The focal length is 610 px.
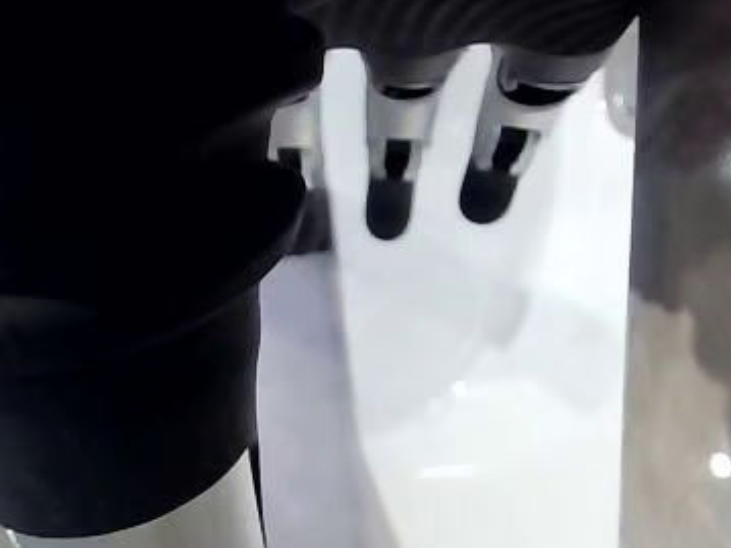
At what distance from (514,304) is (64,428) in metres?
0.321

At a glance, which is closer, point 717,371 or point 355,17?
point 717,371

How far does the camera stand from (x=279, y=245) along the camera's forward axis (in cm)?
6.6

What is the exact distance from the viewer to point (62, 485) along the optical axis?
0.061 meters

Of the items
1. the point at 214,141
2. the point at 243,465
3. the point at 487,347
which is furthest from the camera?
the point at 487,347

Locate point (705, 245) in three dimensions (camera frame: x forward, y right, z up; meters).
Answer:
(0.089, 0.048, 0.004)

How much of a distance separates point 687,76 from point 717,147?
0.45 inches

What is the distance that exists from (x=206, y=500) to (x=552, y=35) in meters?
0.082

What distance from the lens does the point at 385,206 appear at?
0.182 m

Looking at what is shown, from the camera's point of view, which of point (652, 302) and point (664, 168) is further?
point (664, 168)

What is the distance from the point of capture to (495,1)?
0.086m

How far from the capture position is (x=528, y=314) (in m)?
0.344

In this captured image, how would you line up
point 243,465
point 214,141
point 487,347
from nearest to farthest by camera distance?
point 214,141 < point 243,465 < point 487,347

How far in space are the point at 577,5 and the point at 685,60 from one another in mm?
16

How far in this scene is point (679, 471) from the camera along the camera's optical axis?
0.243ft

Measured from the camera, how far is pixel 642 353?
0.076 meters

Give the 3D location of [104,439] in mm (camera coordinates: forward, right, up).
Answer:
(60, -26, -16)

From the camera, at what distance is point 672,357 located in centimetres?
7.2

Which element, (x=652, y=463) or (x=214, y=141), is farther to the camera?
(x=652, y=463)

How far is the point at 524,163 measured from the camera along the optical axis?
163 mm

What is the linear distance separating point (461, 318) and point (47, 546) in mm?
336

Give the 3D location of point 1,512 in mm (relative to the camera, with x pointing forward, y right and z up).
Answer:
(64, -39, -26)
